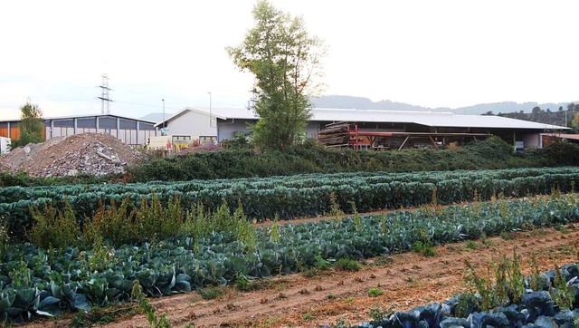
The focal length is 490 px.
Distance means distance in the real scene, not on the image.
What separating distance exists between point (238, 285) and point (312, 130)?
33653 mm

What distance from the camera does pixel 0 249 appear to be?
7.43 meters

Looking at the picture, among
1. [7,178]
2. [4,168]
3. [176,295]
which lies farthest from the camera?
[4,168]

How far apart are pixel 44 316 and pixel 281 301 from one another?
2.74 metres

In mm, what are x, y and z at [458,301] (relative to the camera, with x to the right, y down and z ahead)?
(1515, 1231, 4371)

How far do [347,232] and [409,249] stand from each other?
3.99 ft

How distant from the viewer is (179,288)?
21.3ft

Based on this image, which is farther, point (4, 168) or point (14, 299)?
point (4, 168)

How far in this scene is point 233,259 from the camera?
6.96 m

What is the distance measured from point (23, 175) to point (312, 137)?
24.7 metres

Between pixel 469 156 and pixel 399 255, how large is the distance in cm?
2650

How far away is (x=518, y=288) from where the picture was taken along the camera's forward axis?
15.0ft

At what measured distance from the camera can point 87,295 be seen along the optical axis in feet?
19.3

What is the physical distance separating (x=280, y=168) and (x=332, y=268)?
17255 mm

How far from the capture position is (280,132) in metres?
28.5

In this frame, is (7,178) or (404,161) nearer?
(7,178)

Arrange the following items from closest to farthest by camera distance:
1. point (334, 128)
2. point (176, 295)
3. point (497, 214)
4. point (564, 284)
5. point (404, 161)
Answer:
point (564, 284), point (176, 295), point (497, 214), point (404, 161), point (334, 128)

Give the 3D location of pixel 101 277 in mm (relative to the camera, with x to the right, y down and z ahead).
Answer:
(-2354, 1424, 6102)

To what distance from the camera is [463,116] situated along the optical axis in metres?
51.3

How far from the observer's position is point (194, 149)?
29375 mm

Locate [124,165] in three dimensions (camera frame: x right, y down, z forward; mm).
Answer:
(-7697, 63, 22688)

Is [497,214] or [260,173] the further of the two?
[260,173]

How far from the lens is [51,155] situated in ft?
80.7
